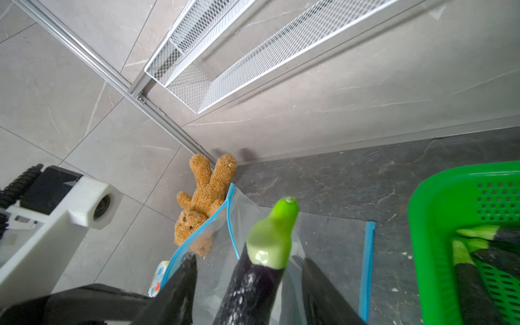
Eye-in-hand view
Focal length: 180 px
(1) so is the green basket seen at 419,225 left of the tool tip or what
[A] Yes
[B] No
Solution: B
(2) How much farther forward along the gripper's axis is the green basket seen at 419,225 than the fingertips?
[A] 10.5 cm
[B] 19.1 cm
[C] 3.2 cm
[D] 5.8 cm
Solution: A
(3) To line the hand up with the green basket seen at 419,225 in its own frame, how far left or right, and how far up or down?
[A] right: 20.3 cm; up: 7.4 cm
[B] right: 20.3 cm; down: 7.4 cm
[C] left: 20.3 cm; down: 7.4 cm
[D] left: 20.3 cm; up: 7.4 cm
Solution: B
